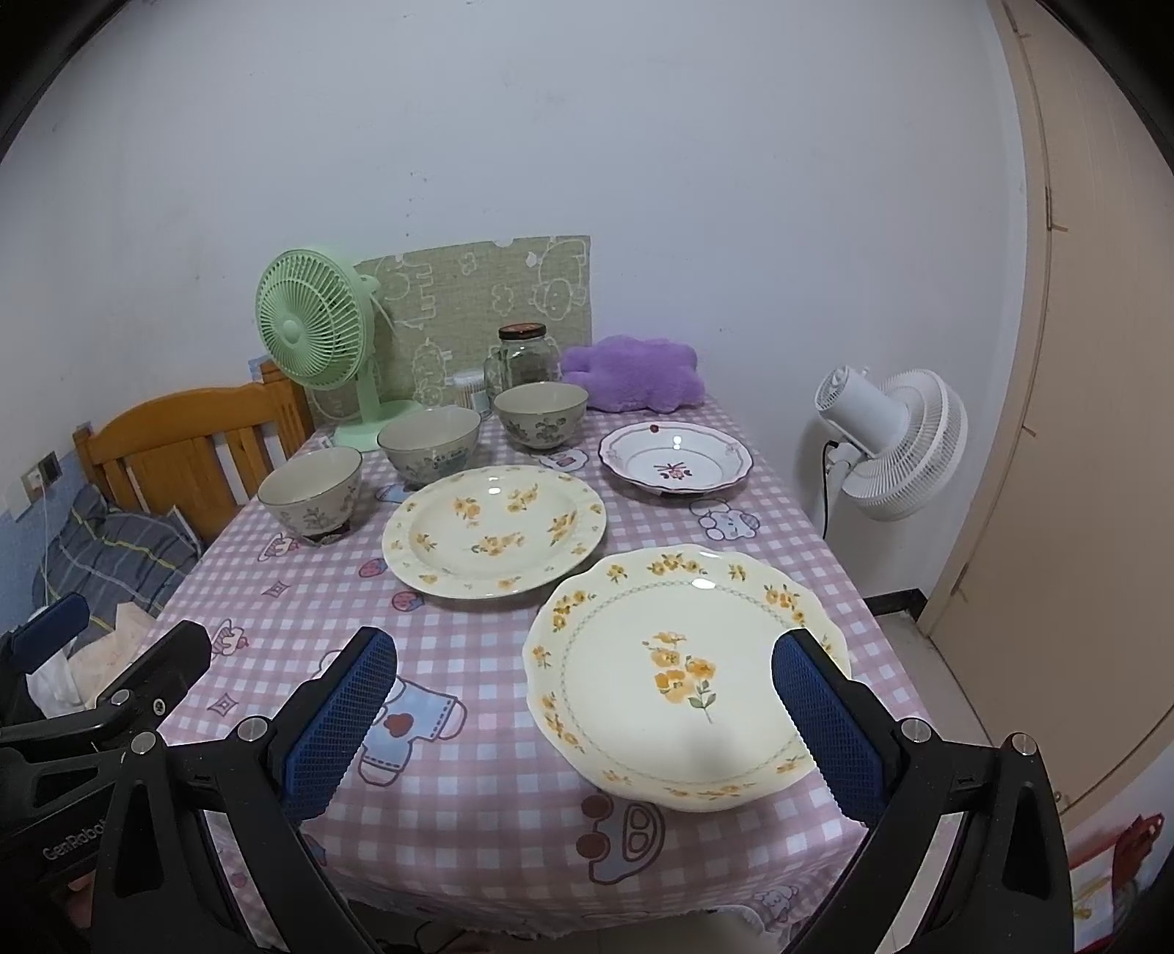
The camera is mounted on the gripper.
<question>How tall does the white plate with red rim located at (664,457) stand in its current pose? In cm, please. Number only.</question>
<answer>2.5</answer>
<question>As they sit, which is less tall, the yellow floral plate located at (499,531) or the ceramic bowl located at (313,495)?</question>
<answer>yellow floral plate</answer>
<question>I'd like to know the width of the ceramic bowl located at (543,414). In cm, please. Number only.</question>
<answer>10.5</answer>
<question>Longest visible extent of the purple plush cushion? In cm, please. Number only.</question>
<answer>21.6</answer>
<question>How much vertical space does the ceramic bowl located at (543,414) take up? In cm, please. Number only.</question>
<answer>6.7</answer>
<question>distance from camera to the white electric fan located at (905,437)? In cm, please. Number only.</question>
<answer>59.6</answer>
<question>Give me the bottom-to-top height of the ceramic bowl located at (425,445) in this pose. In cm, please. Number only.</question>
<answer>6.9</answer>
